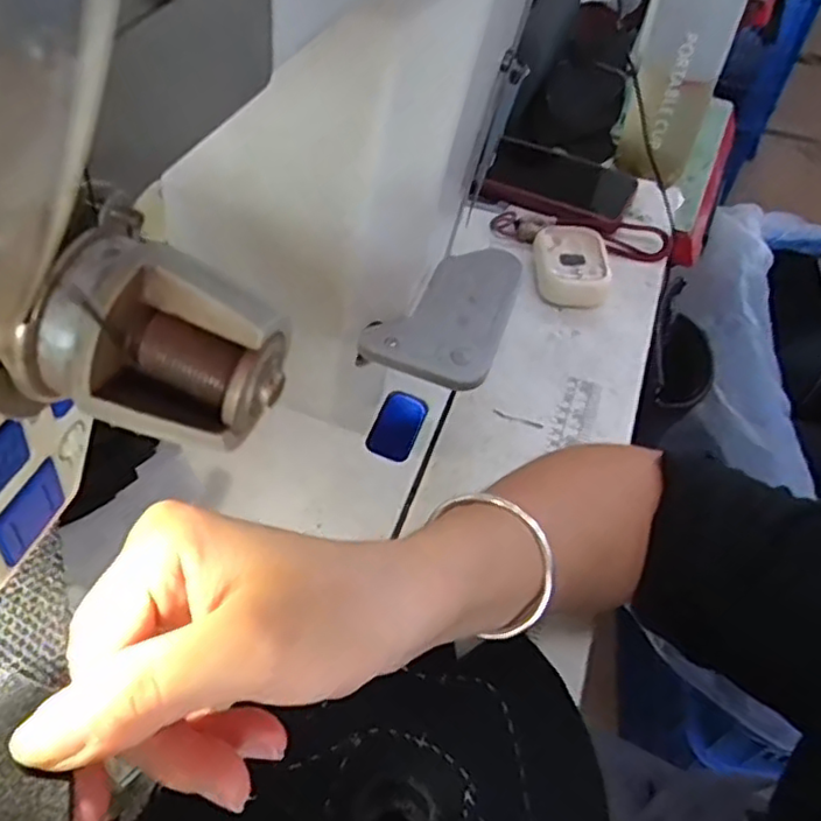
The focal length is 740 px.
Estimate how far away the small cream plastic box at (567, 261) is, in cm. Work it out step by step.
Edges: (573, 226), (573, 308)
Real span ≈ 6.4 cm
Apparent span = 308 - 226 = 82 px
Depth = focal length * real span / apparent span = 740 * 6.4 / 82 = 57.8 cm
